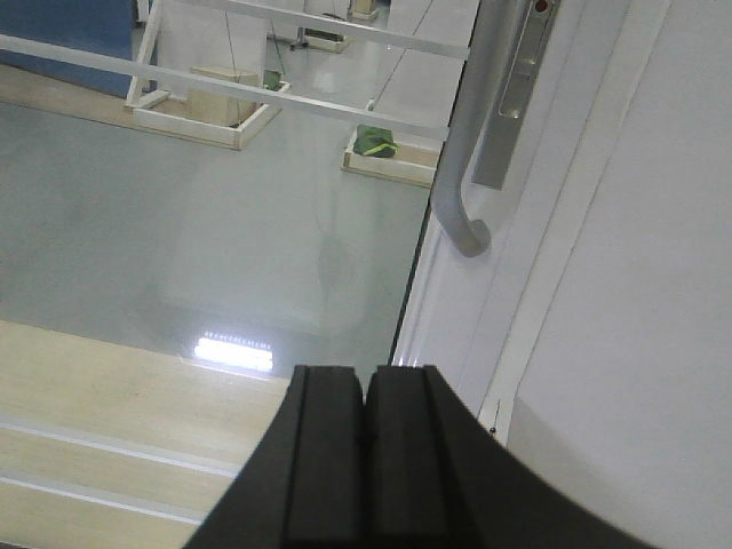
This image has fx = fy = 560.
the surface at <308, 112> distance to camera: 47.9 cm
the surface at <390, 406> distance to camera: 9.8 cm
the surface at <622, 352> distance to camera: 57.0 cm
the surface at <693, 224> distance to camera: 50.5 cm
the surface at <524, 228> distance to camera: 50.2 cm
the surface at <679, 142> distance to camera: 47.1 cm
